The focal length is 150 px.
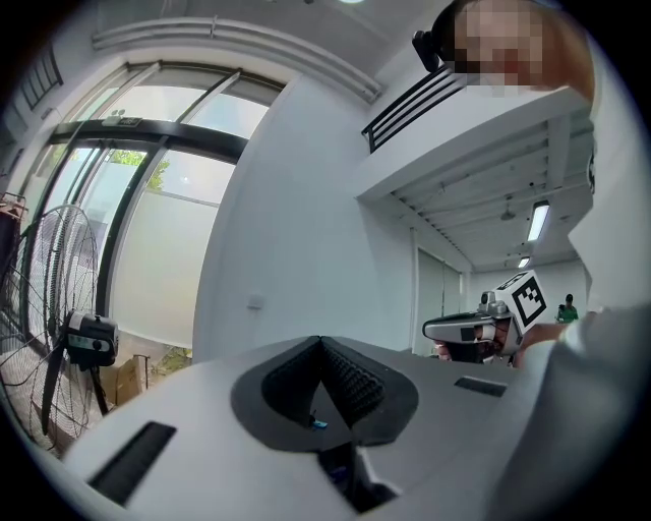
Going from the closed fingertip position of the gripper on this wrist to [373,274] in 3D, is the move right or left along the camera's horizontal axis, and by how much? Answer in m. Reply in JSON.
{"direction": "right", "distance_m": 0.506}

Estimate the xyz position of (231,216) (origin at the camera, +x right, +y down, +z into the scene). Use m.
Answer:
(-0.612, -0.310, 0.917)

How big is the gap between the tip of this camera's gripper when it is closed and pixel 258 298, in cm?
96.7

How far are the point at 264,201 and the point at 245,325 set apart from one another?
86.0cm

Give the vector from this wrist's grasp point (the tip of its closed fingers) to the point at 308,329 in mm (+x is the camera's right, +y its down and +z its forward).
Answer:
(-121, 446, 997)

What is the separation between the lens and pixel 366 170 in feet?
4.930

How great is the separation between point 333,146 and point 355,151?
365 millimetres

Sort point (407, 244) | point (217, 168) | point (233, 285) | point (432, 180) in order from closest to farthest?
point (233, 285) → point (217, 168) → point (432, 180) → point (407, 244)

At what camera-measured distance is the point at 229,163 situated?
123.3 cm

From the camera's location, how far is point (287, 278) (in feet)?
3.524

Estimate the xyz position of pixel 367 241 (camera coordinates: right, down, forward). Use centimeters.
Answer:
(45.2, -21.9, 155.3)

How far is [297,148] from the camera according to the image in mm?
1247

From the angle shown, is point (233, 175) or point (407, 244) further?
point (407, 244)

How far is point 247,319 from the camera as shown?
2.956ft

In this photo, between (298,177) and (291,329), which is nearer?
(291,329)

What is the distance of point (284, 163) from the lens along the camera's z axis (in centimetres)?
116.1

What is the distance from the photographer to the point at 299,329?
1070mm

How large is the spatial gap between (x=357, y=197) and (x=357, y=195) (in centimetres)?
2.3

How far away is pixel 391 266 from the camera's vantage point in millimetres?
1725

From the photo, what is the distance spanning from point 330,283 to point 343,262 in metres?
0.234

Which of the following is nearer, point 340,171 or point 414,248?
point 340,171

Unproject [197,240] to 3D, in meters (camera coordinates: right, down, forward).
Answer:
(-1.010, -0.179, 1.036)

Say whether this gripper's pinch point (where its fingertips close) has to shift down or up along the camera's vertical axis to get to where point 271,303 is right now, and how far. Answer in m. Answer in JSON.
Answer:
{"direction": "down", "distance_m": 0.222}

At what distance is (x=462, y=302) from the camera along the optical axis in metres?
3.911

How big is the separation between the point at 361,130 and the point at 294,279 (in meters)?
2.373

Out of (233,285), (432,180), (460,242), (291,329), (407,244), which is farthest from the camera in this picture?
(460,242)

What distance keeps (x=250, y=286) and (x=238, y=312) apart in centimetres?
18.5
